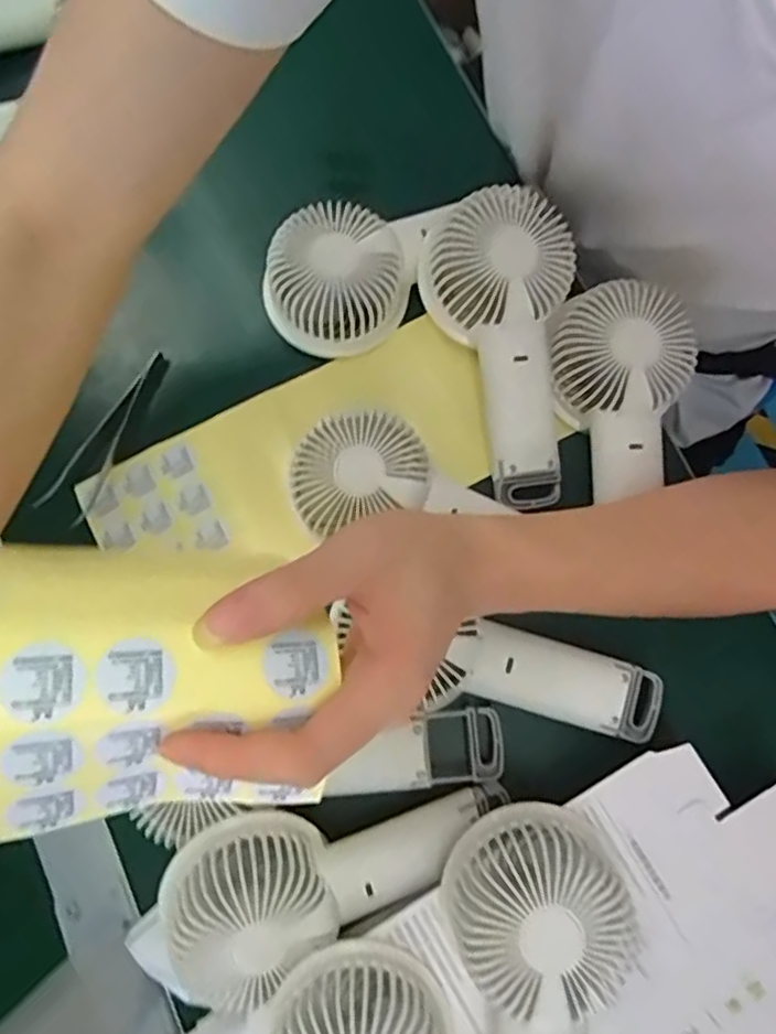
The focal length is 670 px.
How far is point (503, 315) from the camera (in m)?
0.376
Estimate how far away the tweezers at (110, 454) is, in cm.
41.9
